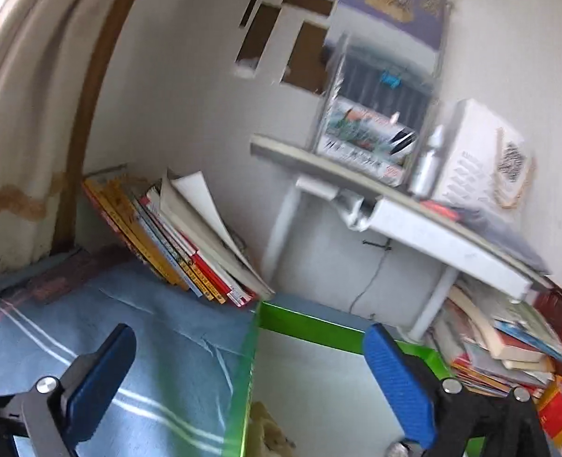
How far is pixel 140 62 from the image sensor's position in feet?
1.20

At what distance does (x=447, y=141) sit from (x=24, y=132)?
0.57 m

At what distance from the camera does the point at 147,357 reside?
0.814ft

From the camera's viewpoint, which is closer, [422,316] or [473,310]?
[473,310]

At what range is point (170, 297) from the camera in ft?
1.18

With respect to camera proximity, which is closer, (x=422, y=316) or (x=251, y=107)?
(x=251, y=107)

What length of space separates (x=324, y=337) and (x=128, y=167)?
1.475ft

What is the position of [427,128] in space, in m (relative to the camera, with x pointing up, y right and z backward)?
(0.143, 0.213, -0.356)

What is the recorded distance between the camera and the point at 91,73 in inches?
9.55

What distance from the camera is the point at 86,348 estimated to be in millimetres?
222

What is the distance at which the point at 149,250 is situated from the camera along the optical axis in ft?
1.26

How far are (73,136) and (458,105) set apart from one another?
1.922 feet

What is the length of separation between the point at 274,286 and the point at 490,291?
0.42 metres

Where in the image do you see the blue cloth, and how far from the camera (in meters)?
(155,368), 0.240 meters

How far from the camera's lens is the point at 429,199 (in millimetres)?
402

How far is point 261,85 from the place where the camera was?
466mm

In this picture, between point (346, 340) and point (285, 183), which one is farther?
point (285, 183)

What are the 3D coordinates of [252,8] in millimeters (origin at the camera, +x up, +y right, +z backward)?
(418, -39, -424)

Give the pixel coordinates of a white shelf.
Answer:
(411, 209)
